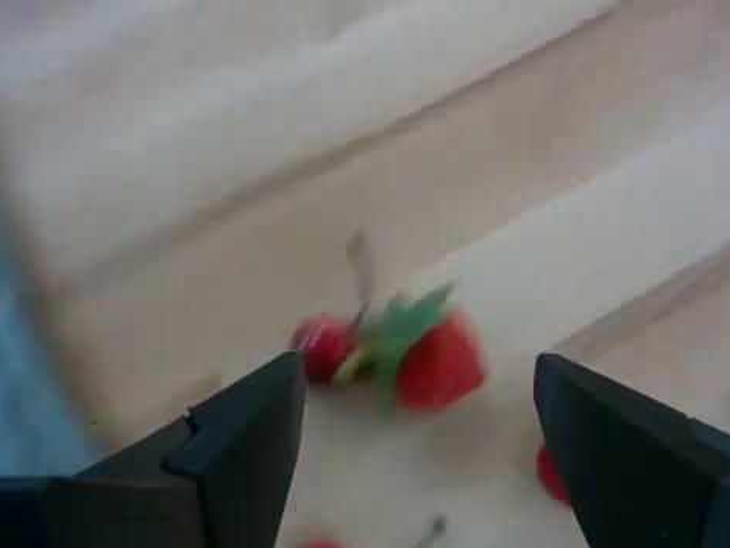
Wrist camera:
Hey, is the hand aimed at the small red berry near (320, 344) to within about 0.5 inches?
A. No B. Yes
Answer: A
Question for the scene: gripper goes 0.6 inches ahead in its facing direction — is the small red berry near (320, 344) still beyond it?
A. No B. Yes
Answer: B
how far is the strawberry near (435, 362) away from the gripper tips
A. 0.5 inches B. 0.3 inches C. 1.3 inches D. 0.8 inches
Answer: C
